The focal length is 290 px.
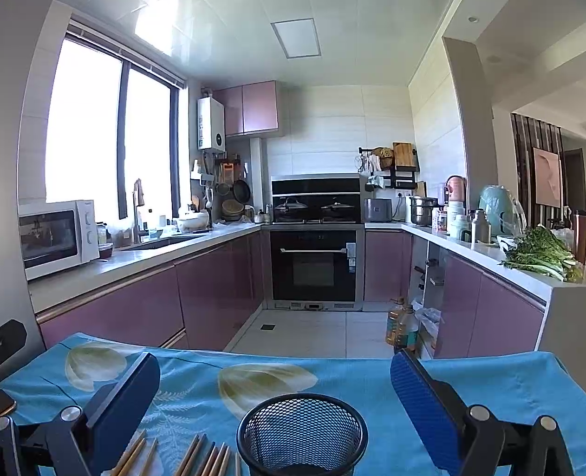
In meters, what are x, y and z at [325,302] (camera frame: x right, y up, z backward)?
(0.297, -0.581, -2.532)

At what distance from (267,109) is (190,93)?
78.9 centimetres

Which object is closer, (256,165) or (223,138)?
(223,138)

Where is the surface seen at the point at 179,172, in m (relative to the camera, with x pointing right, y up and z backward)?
(-1.005, 0.615, -2.395)

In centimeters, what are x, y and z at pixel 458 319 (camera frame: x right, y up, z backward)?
(75.0, -33.7, -108.6)

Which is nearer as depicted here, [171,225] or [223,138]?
[171,225]

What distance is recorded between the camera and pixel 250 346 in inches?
75.24

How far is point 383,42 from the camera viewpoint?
180.3cm

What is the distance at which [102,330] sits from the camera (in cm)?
70.6

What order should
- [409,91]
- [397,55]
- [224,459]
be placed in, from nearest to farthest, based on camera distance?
[224,459] → [397,55] → [409,91]

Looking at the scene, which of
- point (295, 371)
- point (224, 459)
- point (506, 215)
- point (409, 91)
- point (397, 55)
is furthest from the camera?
point (409, 91)

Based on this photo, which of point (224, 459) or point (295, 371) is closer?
point (224, 459)

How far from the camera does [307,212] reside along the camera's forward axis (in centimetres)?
267.9

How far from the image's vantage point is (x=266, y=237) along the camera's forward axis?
2.549 meters

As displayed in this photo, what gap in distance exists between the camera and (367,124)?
281.6 centimetres

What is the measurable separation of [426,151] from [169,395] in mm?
2790

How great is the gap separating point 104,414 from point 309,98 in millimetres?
3248

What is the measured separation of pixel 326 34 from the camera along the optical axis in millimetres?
1761

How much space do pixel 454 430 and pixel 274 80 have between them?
3.101 m

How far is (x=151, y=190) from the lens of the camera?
209.9cm

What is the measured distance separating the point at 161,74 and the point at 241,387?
8.098 feet

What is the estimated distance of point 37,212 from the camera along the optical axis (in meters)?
0.642

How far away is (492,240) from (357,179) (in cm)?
169.1
